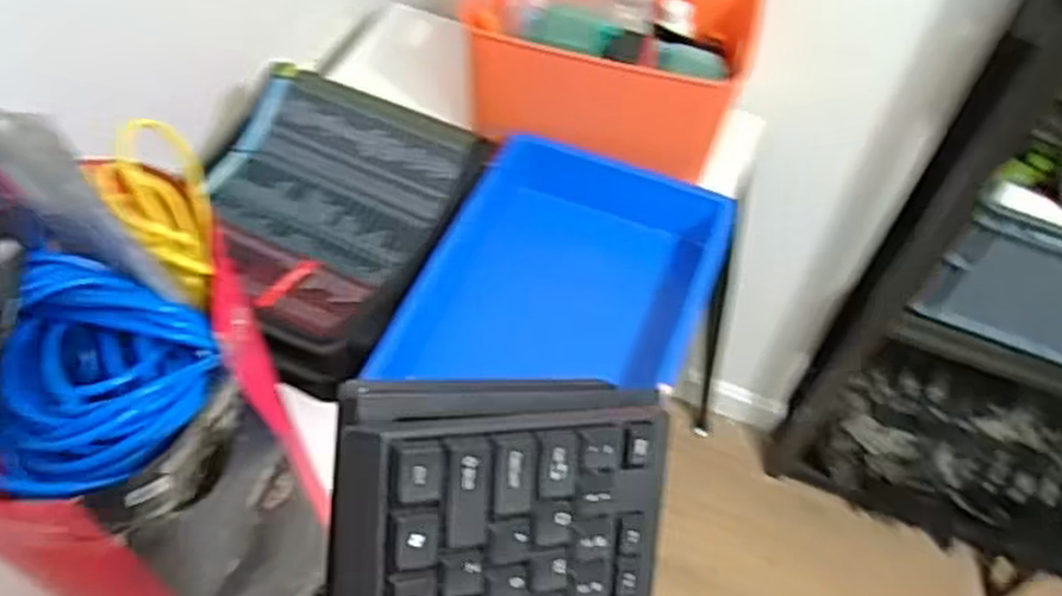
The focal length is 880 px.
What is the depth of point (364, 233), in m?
0.988
